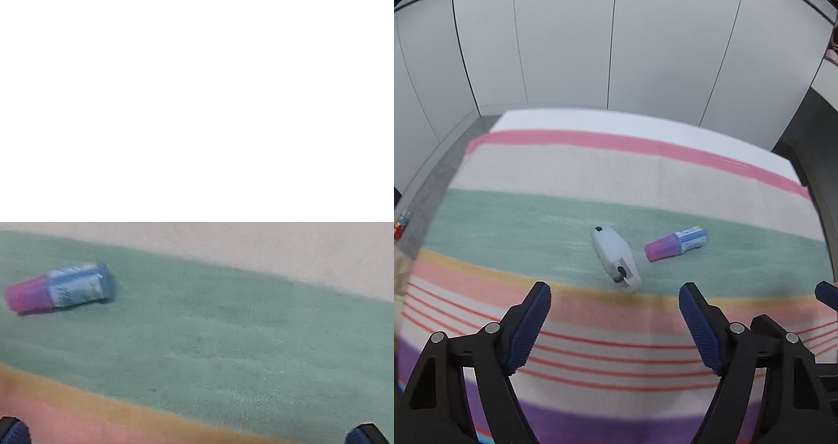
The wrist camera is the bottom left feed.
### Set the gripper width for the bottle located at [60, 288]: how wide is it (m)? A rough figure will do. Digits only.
0.02

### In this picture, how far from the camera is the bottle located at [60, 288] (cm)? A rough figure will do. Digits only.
19

